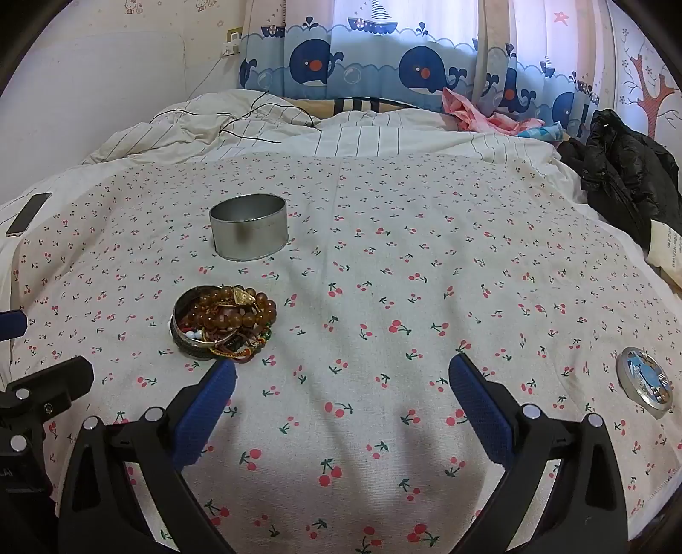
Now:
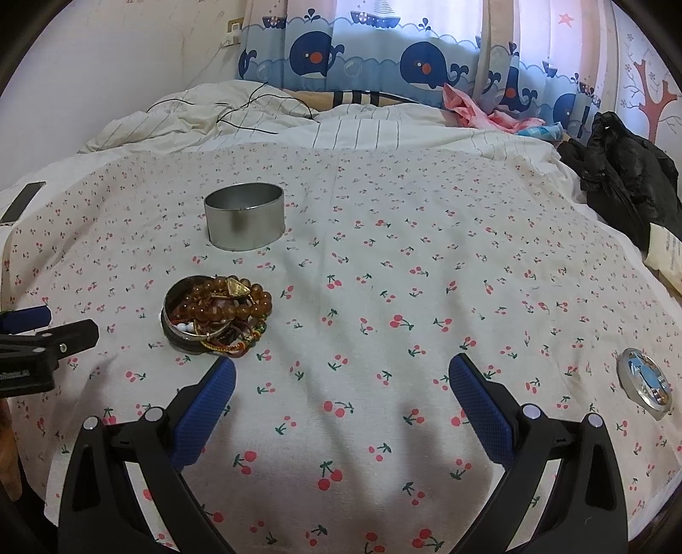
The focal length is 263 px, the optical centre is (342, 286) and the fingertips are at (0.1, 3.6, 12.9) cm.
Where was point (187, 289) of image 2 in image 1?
[195, 298]
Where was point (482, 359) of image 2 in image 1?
[478, 362]
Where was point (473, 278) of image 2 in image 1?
[470, 283]
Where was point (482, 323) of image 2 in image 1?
[478, 327]
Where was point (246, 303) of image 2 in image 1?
[252, 311]
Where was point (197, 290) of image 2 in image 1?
[205, 300]
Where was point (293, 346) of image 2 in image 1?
[296, 352]
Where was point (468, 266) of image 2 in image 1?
[466, 271]
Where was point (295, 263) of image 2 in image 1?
[298, 272]
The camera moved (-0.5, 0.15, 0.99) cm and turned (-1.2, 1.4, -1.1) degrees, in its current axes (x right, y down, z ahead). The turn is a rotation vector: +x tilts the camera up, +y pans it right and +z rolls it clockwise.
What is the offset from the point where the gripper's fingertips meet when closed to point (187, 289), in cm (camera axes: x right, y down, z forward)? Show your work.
In image 1: (195, 298)
Lens distortion: too large to triangulate
Estimated depth ≈ 20.5 cm
Right of the camera ≈ -13.8 cm
Down from the camera ≈ 0.3 cm
Offset = (right, down, depth) - fingertips = (-13.8, 0.3, 20.5) - (0.1, 3.6, 12.9) = (-13.9, -3.3, 7.6) cm
Is that point where the fingertips would close? no
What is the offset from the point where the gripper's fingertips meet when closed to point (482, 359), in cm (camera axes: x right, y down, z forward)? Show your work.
In image 1: (478, 362)
Lens distortion: too large to triangulate
Estimated depth ≈ 15.6 cm
Right of the camera ≈ 9.6 cm
Down from the camera ≈ 5.0 cm
Offset = (right, down, depth) - fingertips = (9.6, 5.0, 15.6) - (0.1, 3.6, 12.9) = (9.5, 1.4, 2.7) cm
Is that point where the fingertips would close? no
